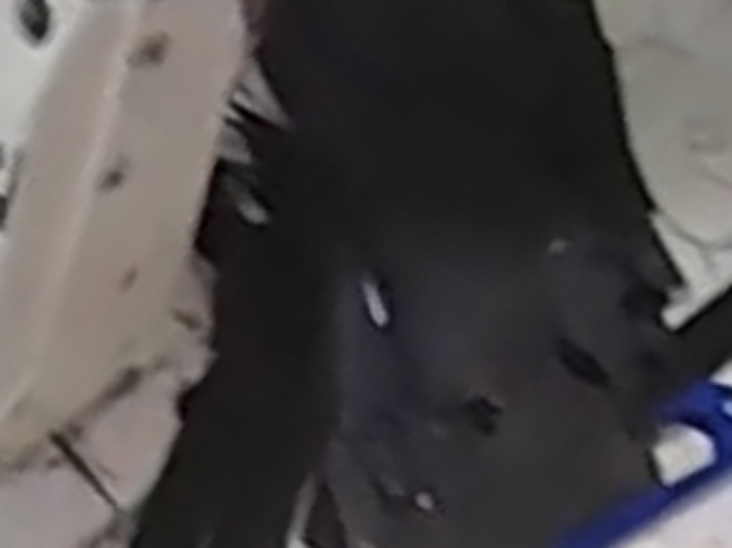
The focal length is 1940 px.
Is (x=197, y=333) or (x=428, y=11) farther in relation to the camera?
(x=428, y=11)

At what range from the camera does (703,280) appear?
0.487 meters

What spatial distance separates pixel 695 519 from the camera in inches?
17.64

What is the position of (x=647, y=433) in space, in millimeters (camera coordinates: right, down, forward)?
(65, 37, 458)

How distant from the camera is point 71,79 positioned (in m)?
0.302

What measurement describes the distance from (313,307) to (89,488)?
69 mm

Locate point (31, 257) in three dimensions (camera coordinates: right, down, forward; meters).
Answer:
(-0.059, -0.003, 0.338)

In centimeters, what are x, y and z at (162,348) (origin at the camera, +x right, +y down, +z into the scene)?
(-4.4, 1.6, 41.9)

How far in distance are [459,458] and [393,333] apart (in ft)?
0.108

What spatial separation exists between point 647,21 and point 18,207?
0.826 feet

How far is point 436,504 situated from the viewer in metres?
0.431

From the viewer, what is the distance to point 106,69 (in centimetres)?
30.6

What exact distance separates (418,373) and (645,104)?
0.384ft

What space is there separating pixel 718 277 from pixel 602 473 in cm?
7.1

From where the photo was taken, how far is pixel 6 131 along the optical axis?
30.6 centimetres

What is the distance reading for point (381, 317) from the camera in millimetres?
445

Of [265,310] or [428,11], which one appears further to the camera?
[428,11]

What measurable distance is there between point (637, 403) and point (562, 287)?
0.033 meters

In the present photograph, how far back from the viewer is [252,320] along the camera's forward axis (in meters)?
0.443

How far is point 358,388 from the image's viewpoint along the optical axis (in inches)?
17.10
